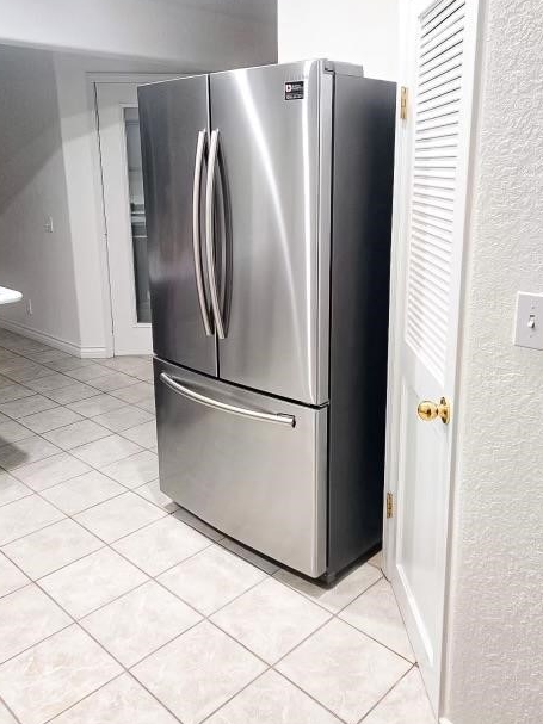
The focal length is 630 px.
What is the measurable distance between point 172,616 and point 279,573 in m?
0.44

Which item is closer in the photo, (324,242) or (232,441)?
(324,242)

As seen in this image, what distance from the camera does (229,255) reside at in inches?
85.5

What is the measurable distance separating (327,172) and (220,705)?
1.59m

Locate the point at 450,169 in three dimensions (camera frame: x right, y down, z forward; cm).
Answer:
(44, -47, 153)

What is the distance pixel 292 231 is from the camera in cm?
198

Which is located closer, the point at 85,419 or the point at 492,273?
the point at 492,273

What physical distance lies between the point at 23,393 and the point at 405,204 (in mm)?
3276

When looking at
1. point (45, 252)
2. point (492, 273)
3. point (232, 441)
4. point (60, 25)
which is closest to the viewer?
point (492, 273)

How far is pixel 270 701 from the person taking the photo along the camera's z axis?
186cm

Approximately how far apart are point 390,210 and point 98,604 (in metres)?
1.73

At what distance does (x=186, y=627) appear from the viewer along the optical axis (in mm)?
2147

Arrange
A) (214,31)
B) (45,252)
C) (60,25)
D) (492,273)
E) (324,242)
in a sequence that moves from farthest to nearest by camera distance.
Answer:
(45,252) → (214,31) → (60,25) → (324,242) → (492,273)

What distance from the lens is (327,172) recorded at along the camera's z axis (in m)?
1.90

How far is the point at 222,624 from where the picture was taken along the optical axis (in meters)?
2.16

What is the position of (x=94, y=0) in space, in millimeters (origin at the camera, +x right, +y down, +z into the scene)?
(-999, -2045, 3451)

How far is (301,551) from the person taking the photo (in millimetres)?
2279

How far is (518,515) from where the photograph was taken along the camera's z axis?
138cm

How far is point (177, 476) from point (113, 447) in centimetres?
89

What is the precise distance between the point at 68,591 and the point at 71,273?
307cm

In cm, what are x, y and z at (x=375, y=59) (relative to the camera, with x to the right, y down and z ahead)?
(40, -116, 235)

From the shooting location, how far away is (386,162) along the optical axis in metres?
2.13

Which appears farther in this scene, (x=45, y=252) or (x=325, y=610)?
(x=45, y=252)
